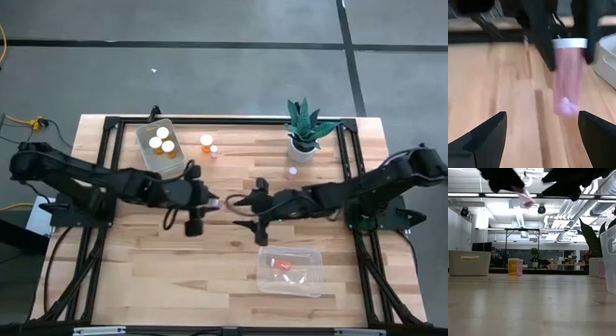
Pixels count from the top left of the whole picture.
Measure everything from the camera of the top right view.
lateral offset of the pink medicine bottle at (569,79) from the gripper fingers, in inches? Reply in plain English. The left/right displacement of the pink medicine bottle at (569,79) relative to the tool tip is 0.9 in right.
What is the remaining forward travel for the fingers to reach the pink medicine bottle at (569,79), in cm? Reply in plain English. Ignoring sideways offset, the pink medicine bottle at (569,79) is ahead of the fingertips along the approach axis by 3.4 cm.
